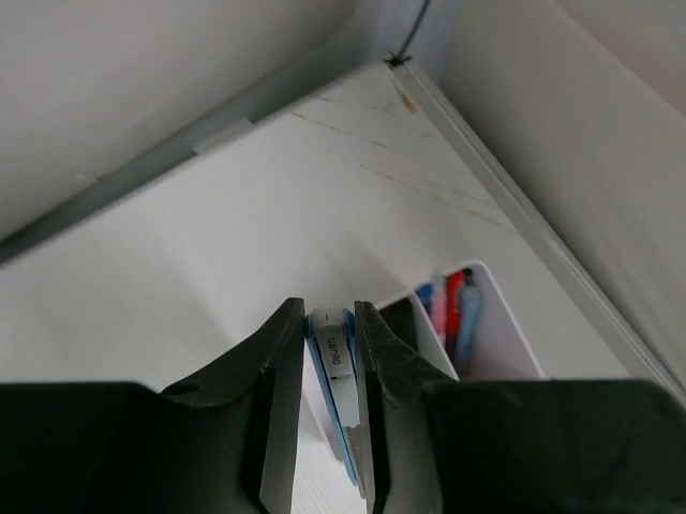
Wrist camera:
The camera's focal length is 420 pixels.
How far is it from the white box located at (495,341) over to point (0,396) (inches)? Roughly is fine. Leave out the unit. 12
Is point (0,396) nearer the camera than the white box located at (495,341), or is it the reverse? point (0,396)
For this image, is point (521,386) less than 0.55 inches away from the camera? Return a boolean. false
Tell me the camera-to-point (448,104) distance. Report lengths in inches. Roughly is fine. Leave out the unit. 20
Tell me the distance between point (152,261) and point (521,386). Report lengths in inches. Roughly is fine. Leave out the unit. 16
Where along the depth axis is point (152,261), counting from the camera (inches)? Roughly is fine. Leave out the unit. 15
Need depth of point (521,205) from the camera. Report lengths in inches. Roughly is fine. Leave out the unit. 19
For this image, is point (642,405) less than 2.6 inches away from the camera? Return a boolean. true
